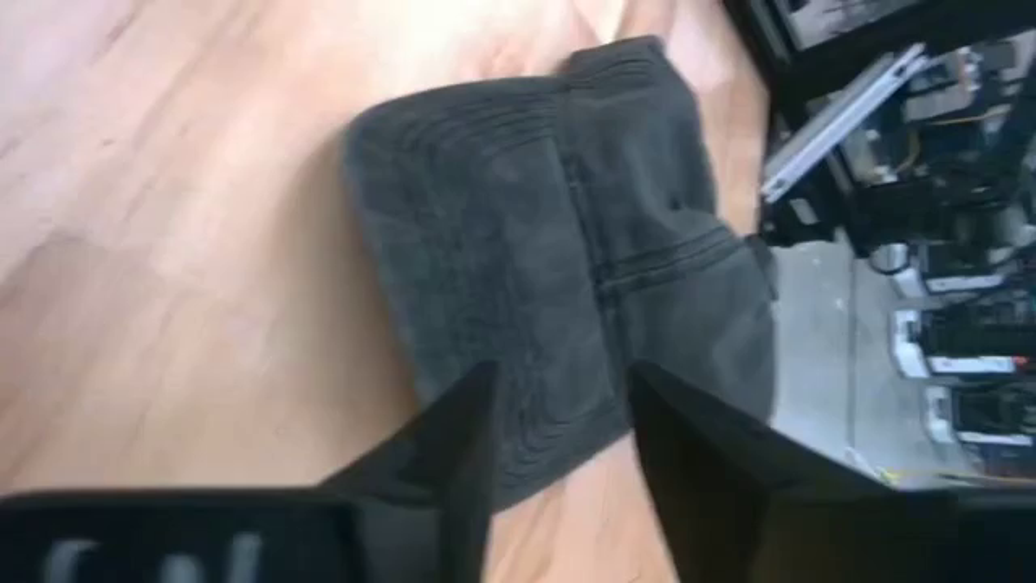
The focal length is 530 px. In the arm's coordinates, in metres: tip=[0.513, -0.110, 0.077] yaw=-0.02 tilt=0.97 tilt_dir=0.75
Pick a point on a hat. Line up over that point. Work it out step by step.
Hat: pixel (567, 269)
Where the gripper would land: (377, 404)
Error right in the image ≈ 0.036 m
Error up in the image ≈ 0.042 m
Image right, in the arm's axes = (cos(yaw), sin(yaw)) = (cos(-0.02), sin(-0.02)) = (1.000, -0.020)
Image up, in the arm's axes = (-sin(yaw), cos(yaw)) = (0.020, 1.000)
Move = error right * image right + error up * image up = 0.036 * (1.000, -0.020) + 0.042 * (0.020, 1.000) = (0.037, 0.041) m
Goal = tip + move = (0.513, -0.110) + (0.037, 0.041) = (0.550, -0.069) m
Distance to move = sqrt(0.037^2 + 0.041^2) = 0.055 m
Lined up to begin with (within 0.02 m)? 0.055 >= 0.02, so no
